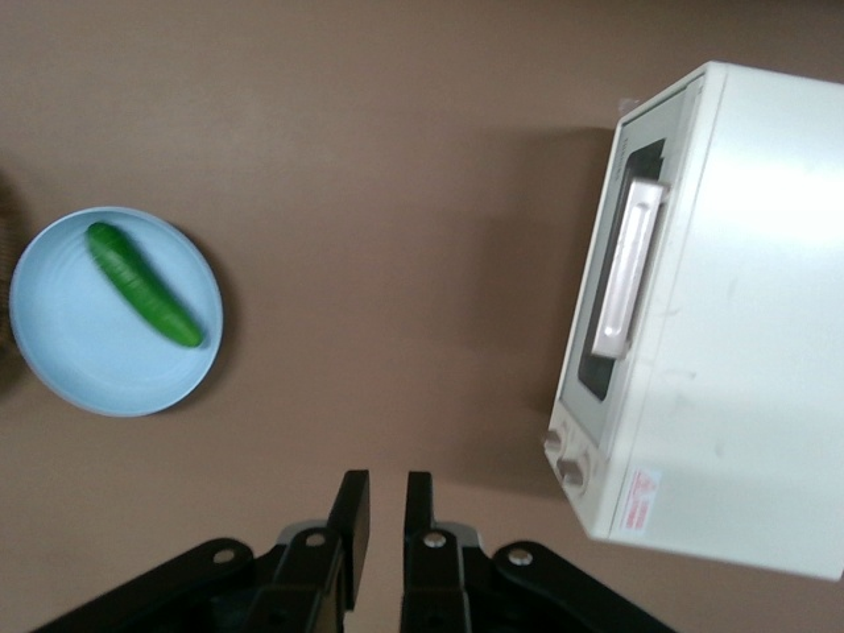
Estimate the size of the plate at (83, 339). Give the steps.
Actual size ≈ 22.2 cm
Opposite edges: (11, 311), (222, 311)
Apparent size = 222 - 11 = 211 px
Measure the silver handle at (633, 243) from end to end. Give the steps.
Actual size ≈ 13.2 cm
Opposite edges: (607, 356), (648, 181)
Apparent size = √((648 - 607)² + (356 - 181)²) = 180 px
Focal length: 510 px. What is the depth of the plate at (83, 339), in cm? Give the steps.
Distance = focal length · actual size / apparent size = 510 · 22.2 / 211 = 53.7 cm
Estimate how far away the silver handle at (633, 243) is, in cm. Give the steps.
Distance = focal length · actual size / apparent size = 510 · 13.2 / 180 = 37.4 cm
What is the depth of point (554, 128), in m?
0.544
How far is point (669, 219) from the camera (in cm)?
35.8
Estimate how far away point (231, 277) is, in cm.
56.6
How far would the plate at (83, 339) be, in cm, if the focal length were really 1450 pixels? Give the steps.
Distance = focal length · actual size / apparent size = 1450 · 22.2 / 211 = 152.6 cm
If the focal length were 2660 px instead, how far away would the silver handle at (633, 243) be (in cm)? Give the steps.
Distance = focal length · actual size / apparent size = 2660 · 13.2 / 180 = 195.1 cm
